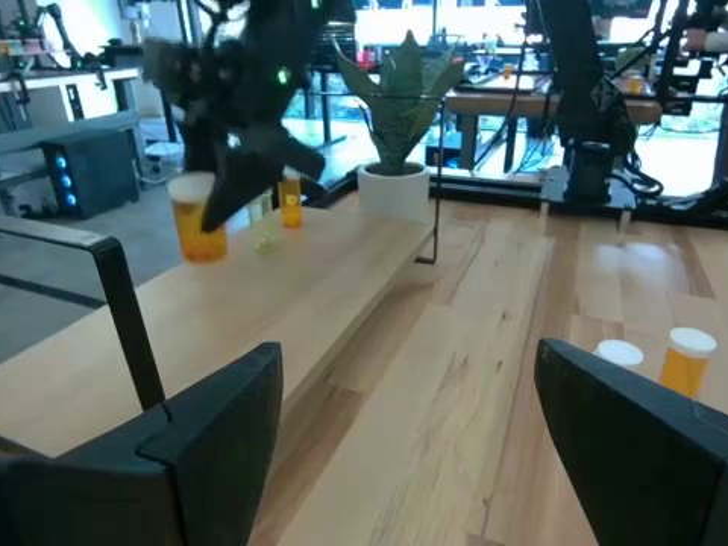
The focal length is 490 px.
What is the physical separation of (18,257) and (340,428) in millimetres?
2924

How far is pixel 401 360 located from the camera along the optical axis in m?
0.40

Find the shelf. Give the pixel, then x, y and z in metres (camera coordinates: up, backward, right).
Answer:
(284,310), at (-0.029, -0.386, -0.063)

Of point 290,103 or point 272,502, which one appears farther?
point 290,103

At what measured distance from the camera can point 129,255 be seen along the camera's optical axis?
102.80 inches

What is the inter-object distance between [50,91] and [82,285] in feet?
5.74

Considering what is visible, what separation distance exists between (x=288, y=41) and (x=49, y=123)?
364.1 cm

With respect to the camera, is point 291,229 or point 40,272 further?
point 40,272

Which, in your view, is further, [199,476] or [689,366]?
[689,366]

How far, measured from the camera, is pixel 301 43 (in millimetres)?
371

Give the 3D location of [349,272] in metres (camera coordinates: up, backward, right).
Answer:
(0.001, -0.447, -0.013)

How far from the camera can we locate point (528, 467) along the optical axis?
0.30 m

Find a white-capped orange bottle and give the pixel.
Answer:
[197, 217]

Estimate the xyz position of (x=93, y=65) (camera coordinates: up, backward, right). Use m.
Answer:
(1.452, -3.426, -1.900)

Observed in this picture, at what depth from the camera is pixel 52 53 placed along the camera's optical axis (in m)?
3.15

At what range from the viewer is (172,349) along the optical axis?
341mm

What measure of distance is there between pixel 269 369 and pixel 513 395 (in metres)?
0.31

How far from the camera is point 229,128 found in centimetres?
37.9

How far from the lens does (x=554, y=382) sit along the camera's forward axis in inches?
3.79
